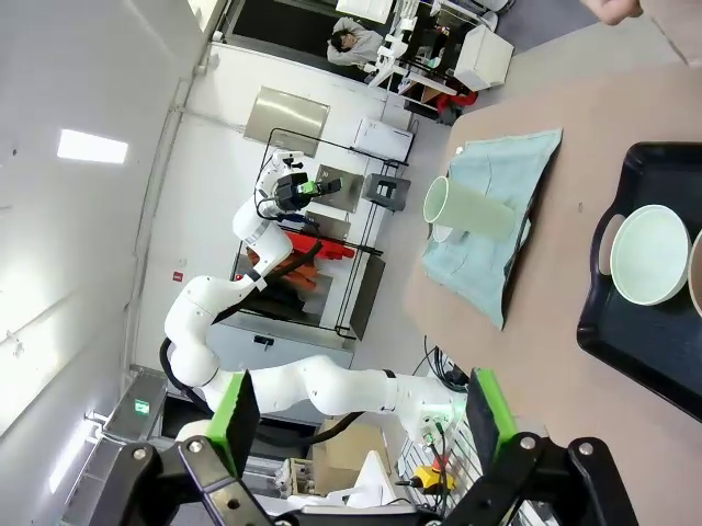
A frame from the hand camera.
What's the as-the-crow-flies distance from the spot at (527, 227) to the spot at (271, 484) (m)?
About 3.417 metres apart.
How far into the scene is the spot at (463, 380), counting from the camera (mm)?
Somewhere near 965 millimetres.
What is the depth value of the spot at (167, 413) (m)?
It's 4.506 metres away.
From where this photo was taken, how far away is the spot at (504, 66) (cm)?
Maybe 241.0 centimetres.
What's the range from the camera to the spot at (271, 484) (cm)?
It's 319.6 centimetres away.
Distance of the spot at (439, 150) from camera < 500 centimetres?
yes
